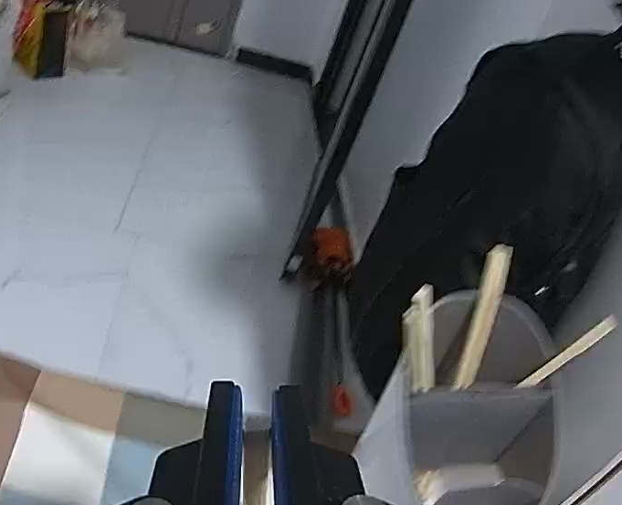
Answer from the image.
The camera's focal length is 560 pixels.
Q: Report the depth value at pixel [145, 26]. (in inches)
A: Maybe 90.0 inches.
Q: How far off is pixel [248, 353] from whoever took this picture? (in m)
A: 1.040 metres from the camera.
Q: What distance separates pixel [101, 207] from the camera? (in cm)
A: The camera is 123.3 centimetres from pixel [101, 207].
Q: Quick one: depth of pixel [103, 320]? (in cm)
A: 97.4 centimetres or so.
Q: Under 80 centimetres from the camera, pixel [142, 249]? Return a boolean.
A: false
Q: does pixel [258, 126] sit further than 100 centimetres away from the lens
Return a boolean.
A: true
